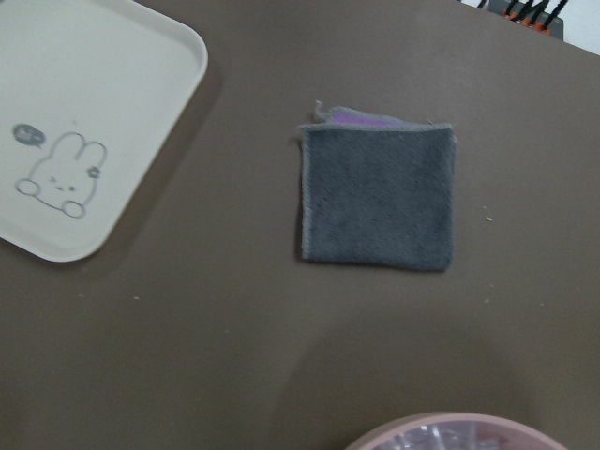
> How far away from the viewer does the spot at pixel [459, 255] sit?
359 mm
> Say how far the spot at pixel [151, 57] is from the spot at pixel [472, 332].
353 mm
> Need depth of the spot at pixel [151, 57] from the camera.
373 mm
